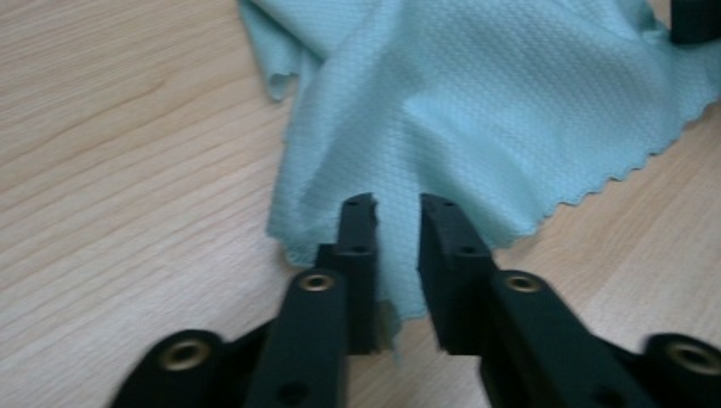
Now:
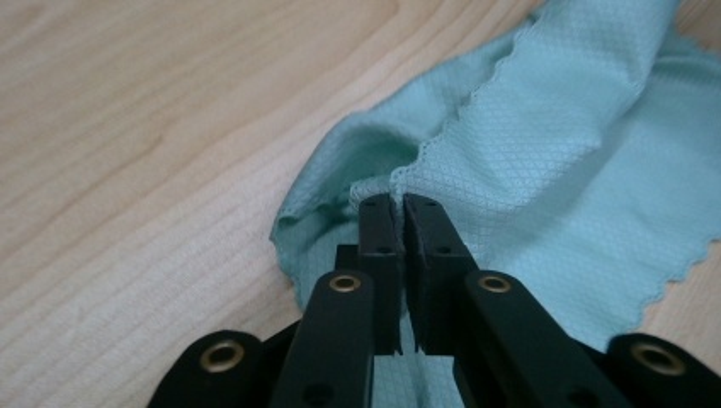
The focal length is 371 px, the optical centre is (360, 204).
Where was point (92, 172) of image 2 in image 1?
[97, 103]
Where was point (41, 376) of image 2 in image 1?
[19, 262]
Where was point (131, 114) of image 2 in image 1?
[140, 61]
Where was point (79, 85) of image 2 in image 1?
[98, 35]
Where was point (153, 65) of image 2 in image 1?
[167, 26]
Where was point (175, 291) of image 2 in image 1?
[154, 206]
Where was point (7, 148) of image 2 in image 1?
[26, 77]
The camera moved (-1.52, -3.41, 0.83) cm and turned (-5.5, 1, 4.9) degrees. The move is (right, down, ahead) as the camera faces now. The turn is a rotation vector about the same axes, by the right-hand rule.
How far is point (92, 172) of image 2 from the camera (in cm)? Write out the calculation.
Same point in image 1: (97, 103)
Lens distortion: small
With the camera's turn undone = (97, 103) rotated by (5.5, -1, -4.9) degrees = (70, 86)
Shift in y = 86 − 172 = -86 px
Pixels from centre = 86 − 204 = -118 px
Depth = (focal length × move down − pixels from centre × move ahead) / shift = (371 × (-3.41) − (-118) × 0.83) / (-86) = (-1265.11 − (-97.94)) / (-86) = -1167.17 / (-86) = 13.6 cm
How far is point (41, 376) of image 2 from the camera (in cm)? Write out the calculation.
Same point in image 1: (19, 262)
Lens distortion: small
With the camera's turn undone = (19, 262) rotated by (5.5, -1, -4.9) degrees = (17, 256)
Shift in y = 256 − 376 = -120 px
Pixels from centre = 256 − 204 = 52 px
Depth = (focal length × move down − pixels from centre × move ahead) / shift = (371 × (-3.41) − 52 × 0.83) / (-120) = (-1265.11 − 43.16) / (-120) = -1308.27 / (-120) = 10.9 cm
